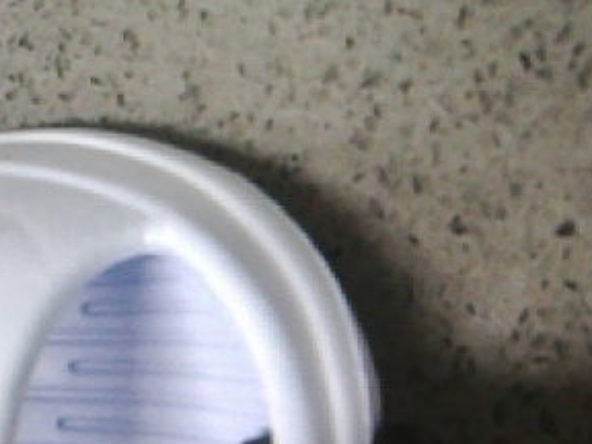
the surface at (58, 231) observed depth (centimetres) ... 12.7
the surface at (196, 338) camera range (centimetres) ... 13.3
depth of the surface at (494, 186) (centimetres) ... 12.8
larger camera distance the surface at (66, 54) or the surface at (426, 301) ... surface at (66, 54)
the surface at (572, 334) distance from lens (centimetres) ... 12.1
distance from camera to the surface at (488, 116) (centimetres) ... 12.9
